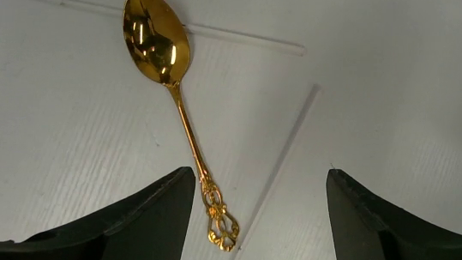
the spoon @ x=155, y=35 L-R distance from jaws ... Left by 7 centimeters
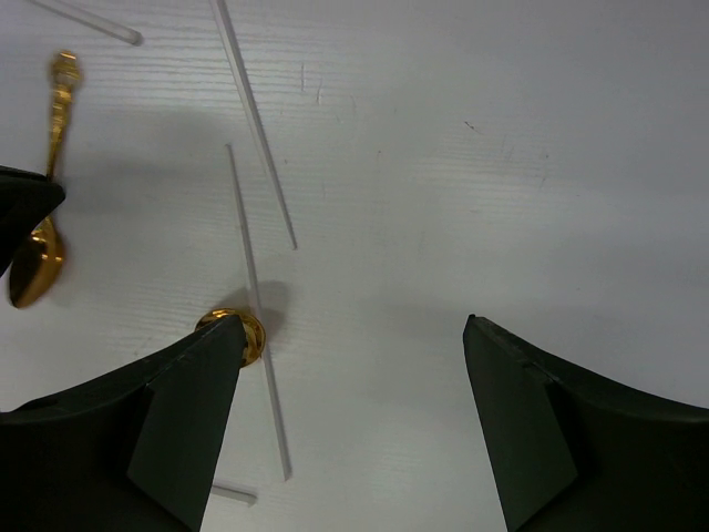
the thin straight white stick @ x=223, y=19 L-R distance from jaws ... Left by 7 centimeters
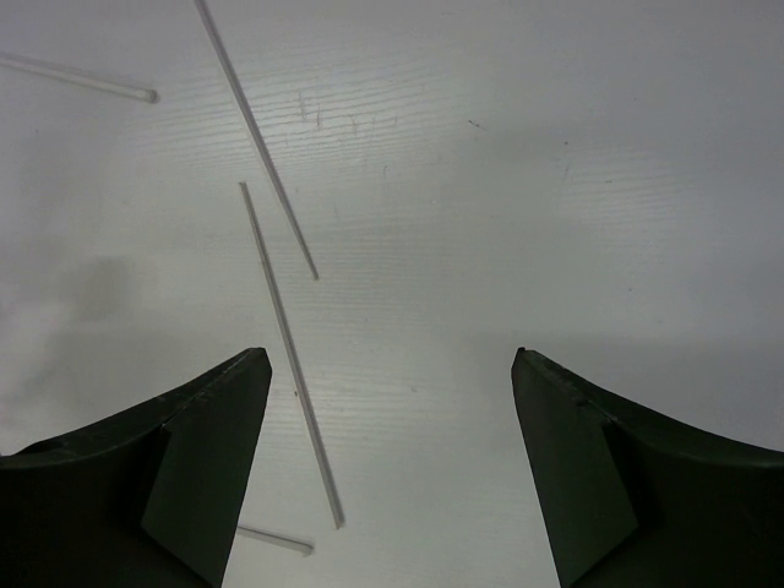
the long thin stick @ x=50, y=70 L-R distance from jaws ... Left by 23 centimeters
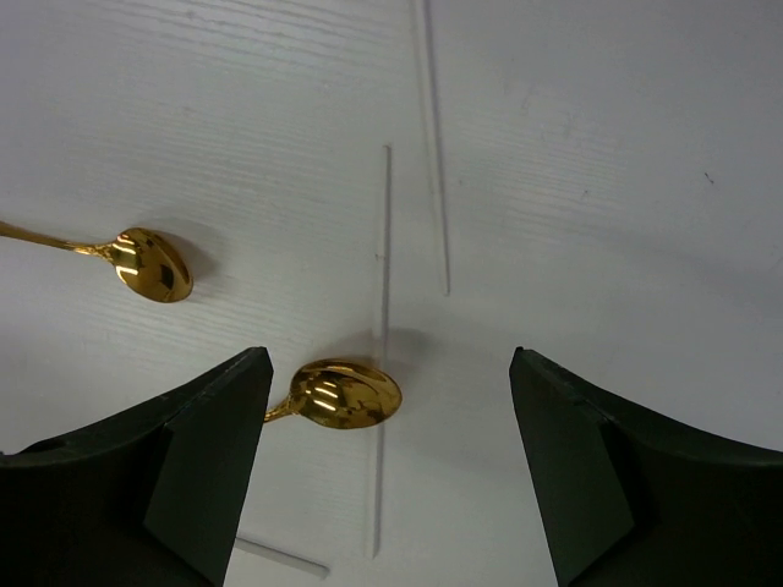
the spoon bowl @ x=344, y=394 L-R distance from jaws ... Left by 2 centimeters
